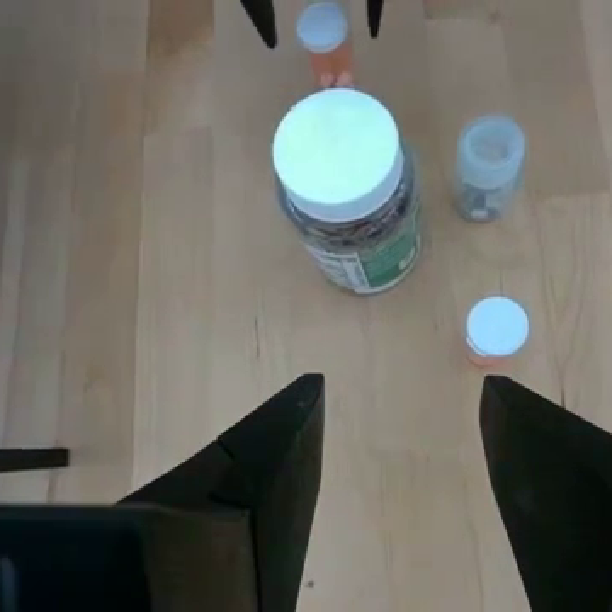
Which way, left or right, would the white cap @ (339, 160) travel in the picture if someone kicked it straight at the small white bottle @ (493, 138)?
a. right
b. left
a. right

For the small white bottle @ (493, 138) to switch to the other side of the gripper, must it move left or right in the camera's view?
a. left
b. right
a. left

